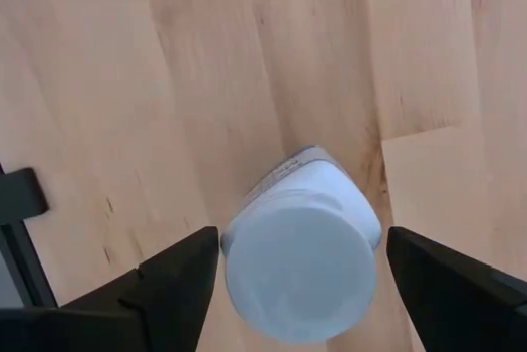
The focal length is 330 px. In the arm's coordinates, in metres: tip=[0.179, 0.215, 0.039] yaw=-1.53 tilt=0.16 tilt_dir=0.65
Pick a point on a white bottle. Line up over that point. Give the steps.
White bottle: pixel (301, 236)
Where the gripper would land: (307, 239)
Offset right in the picture ≈ -0.001 m
Offset up in the picture ≈ 0.013 m
Picture right, in the arm's axes = (cos(yaw), sin(yaw)) = (cos(-1.53), sin(-1.53)) = (0.041, -0.999)
Picture up, in the arm's axes = (-sin(yaw), cos(yaw)) = (0.999, 0.041)
Move = offset right × picture right + offset up × picture up = -0.001 × (0.041, -0.999) + 0.013 × (0.999, 0.041) = (0.013, 0.002) m
New position = tip + move = (0.179, 0.215) + (0.013, 0.002) = (0.192, 0.217) m
Distance to move = √(0.013² + 0.002²) = 0.013 m
Lined up before moving (within 0.02 m)? 0.013 < 0.02, so yes
